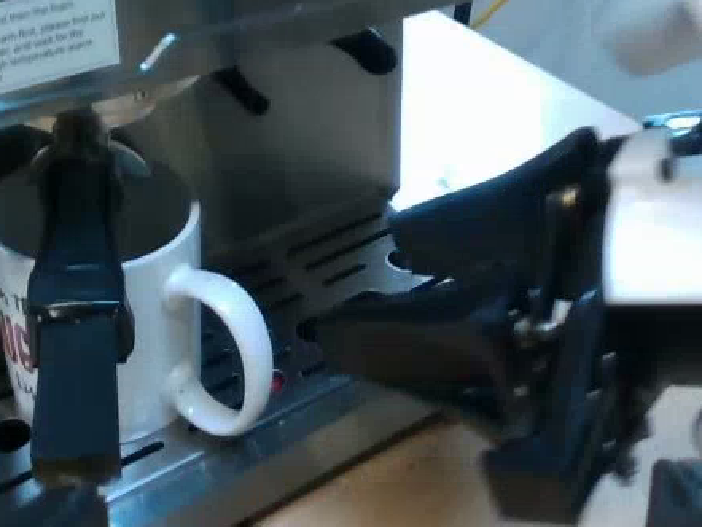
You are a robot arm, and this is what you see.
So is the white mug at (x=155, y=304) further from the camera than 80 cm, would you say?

No.

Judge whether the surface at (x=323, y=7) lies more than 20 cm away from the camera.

Yes.

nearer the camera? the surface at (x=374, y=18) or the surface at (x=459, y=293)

surface at (x=459, y=293)

